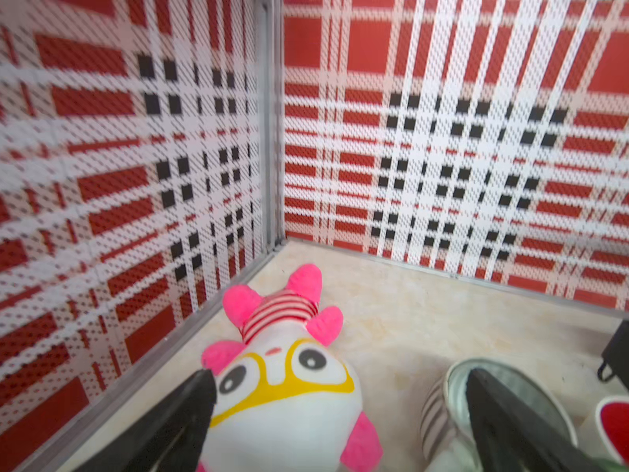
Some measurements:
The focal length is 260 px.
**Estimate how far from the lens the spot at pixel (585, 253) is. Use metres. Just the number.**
0.43

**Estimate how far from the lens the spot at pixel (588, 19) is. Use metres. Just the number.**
0.32

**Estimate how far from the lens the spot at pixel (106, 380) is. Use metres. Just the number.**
0.32

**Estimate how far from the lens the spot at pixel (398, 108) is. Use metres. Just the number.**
0.44

